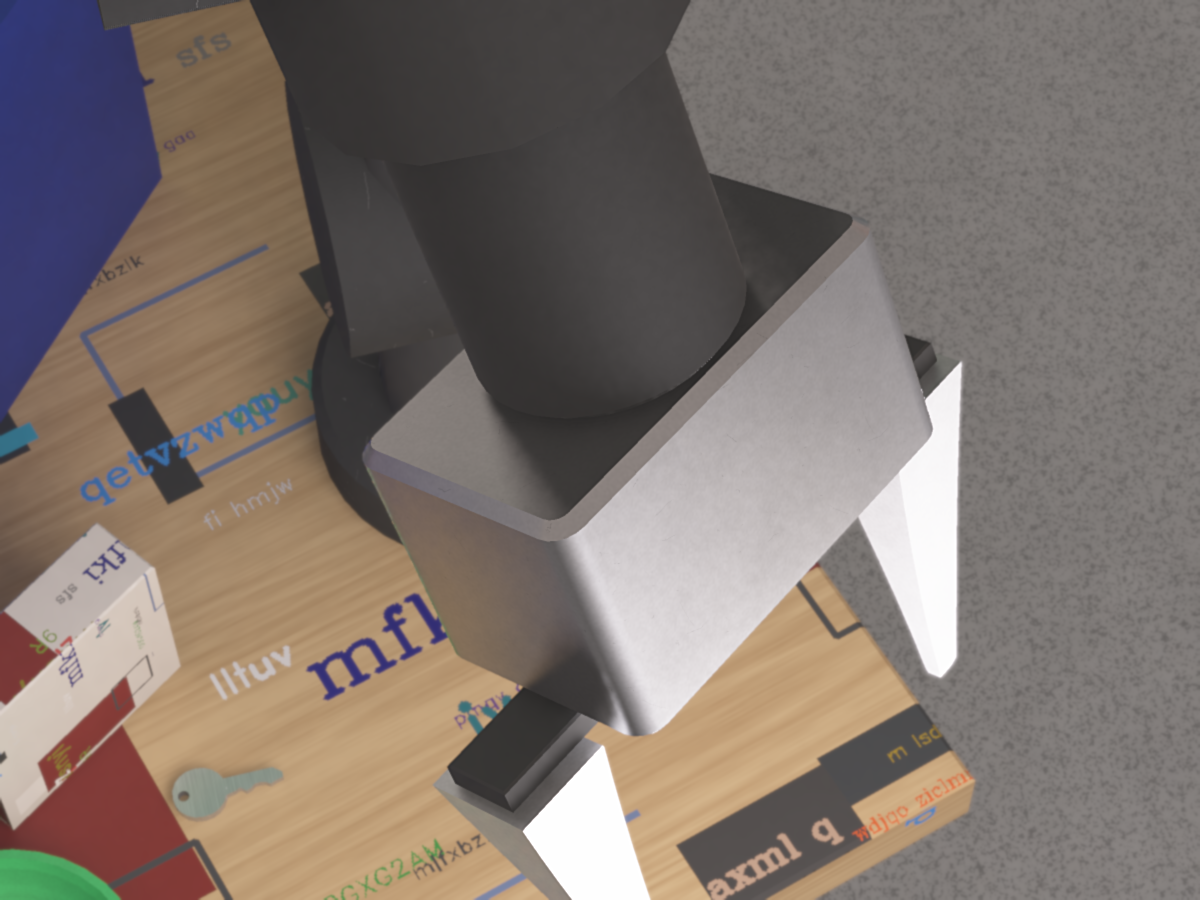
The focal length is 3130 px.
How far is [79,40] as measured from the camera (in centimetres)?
109.6

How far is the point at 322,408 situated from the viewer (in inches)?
44.02

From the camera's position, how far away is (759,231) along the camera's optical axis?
0.59 metres

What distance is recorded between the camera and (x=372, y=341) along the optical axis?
1.01 meters

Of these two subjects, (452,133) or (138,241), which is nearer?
(452,133)

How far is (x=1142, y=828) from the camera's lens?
175.7 cm

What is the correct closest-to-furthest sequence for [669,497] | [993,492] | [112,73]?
[669,497] → [112,73] → [993,492]

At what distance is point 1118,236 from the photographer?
196.3 centimetres

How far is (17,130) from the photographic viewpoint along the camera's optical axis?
107.7 cm

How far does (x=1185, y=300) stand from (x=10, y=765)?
1075 millimetres

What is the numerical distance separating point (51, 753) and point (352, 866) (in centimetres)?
10.9

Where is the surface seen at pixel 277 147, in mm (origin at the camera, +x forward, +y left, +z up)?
(1219, 125, 118)

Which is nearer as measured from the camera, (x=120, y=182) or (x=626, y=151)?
(x=626, y=151)

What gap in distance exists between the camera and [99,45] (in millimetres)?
1113

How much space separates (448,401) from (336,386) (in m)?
0.55

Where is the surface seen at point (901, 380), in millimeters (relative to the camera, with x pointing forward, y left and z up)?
(603, -58, 13)

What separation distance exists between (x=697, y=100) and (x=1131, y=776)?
53.3cm
